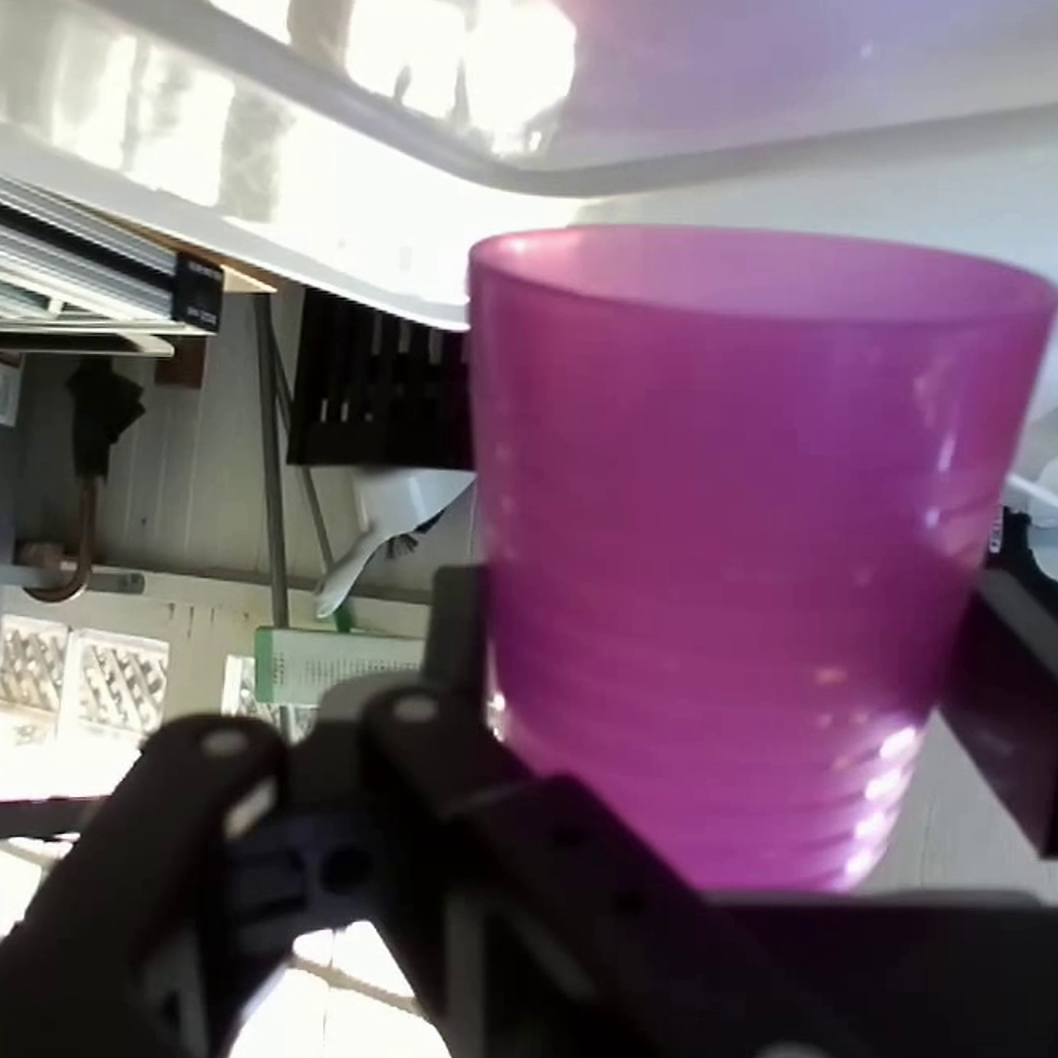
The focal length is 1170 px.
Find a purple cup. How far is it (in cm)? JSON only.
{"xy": [749, 391], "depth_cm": 12.3}
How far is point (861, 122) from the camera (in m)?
0.17
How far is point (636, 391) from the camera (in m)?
0.13
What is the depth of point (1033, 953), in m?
0.09
